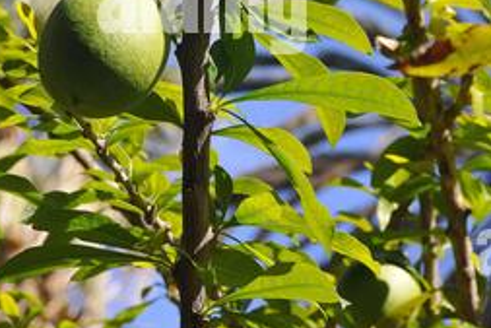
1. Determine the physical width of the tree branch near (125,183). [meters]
My estimate is 0.01 metres.
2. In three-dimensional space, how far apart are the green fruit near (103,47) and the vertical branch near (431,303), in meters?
Close to 0.75 metres.
